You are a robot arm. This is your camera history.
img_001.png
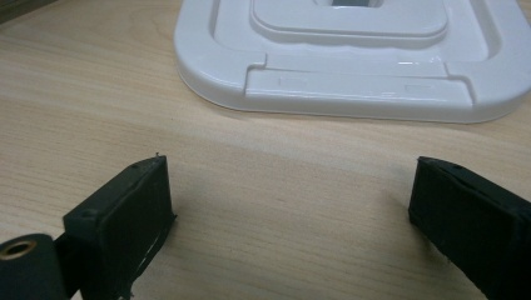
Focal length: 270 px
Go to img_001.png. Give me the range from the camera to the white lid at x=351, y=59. 127 mm
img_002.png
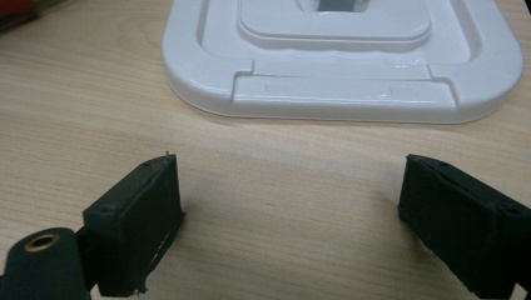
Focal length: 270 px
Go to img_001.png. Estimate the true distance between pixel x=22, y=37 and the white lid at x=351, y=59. 173 mm
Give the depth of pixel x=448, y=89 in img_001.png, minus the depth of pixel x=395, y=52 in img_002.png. -20 mm
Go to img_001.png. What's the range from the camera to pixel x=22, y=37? 145 mm
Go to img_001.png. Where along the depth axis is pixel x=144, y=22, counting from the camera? 150 mm
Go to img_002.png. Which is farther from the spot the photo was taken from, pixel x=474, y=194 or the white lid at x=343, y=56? the white lid at x=343, y=56
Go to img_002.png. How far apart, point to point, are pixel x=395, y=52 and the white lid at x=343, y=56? 25 mm
